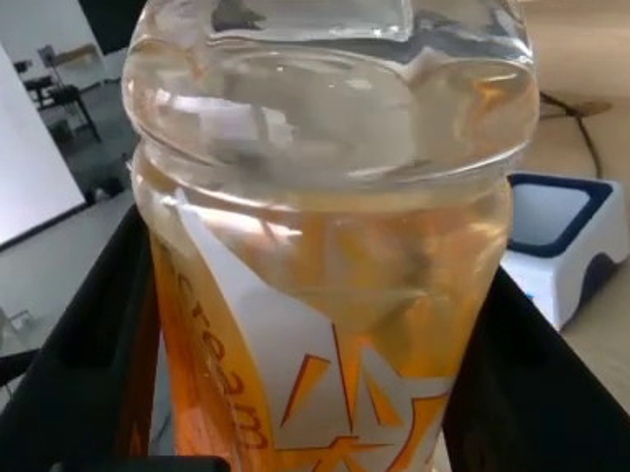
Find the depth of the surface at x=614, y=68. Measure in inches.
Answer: Looks like 28.0 in.
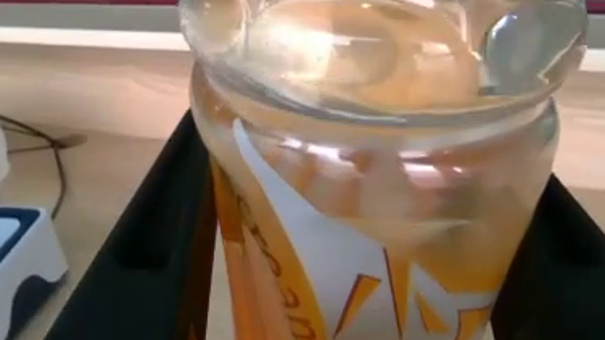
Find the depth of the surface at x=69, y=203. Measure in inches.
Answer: Looks like 23.4 in.
